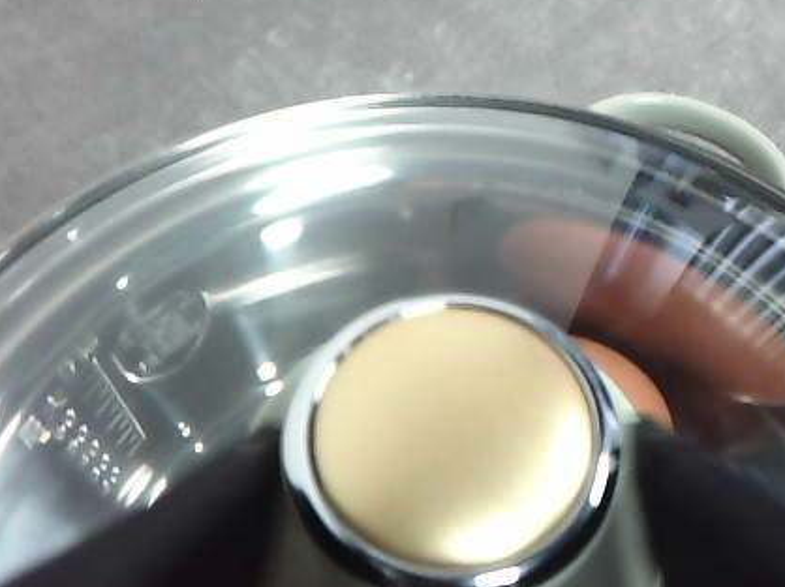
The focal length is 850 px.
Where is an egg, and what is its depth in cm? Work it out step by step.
Position in the image: (631, 377)
Edge pixels: (586, 338), (674, 425)
Apparent span = √((674 − 586)² + (425 − 338)²) = 124 px
Actual span ≈ 3.3 cm
Depth = focal length × actual span ÷ apparent span = 850 × 3.3 ÷ 124 = 22.6 cm
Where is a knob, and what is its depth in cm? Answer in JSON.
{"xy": [453, 434], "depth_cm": 11.4}
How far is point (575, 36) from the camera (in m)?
0.44
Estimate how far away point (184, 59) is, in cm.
42.6
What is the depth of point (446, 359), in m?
0.12
